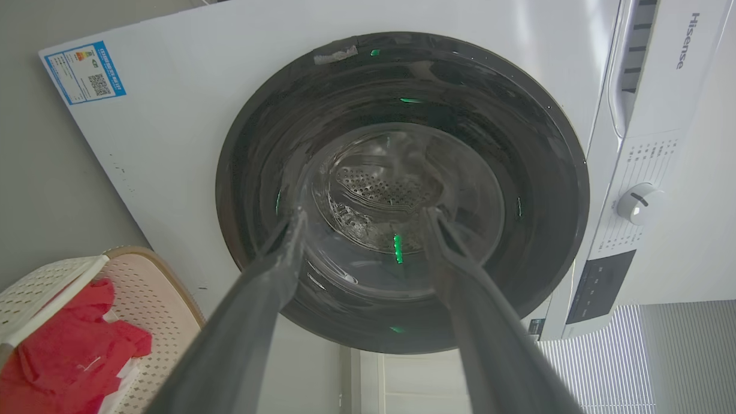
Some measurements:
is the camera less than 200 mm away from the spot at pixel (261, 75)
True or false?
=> false
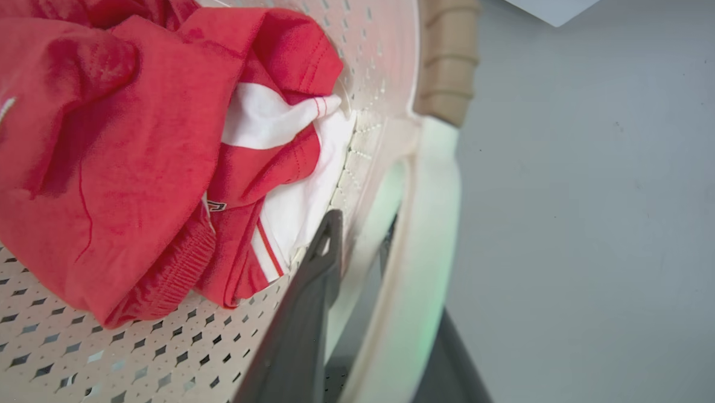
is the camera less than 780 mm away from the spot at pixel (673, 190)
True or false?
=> true
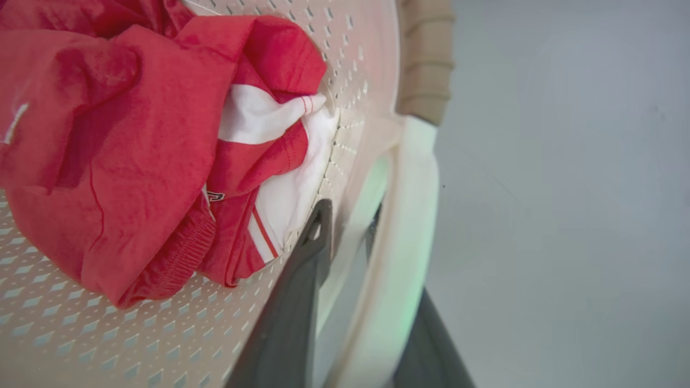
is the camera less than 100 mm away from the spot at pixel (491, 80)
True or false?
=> false
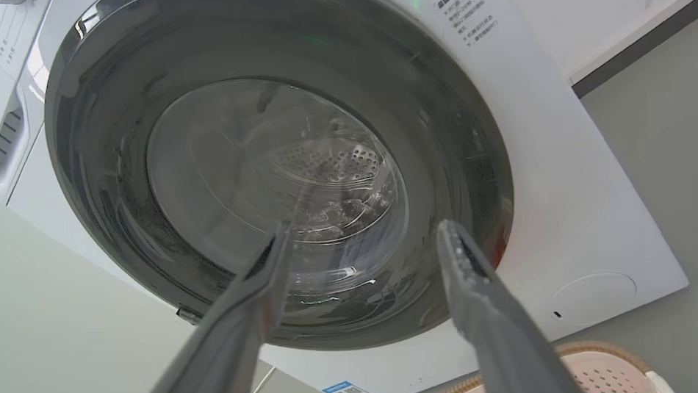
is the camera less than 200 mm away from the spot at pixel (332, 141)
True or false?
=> false
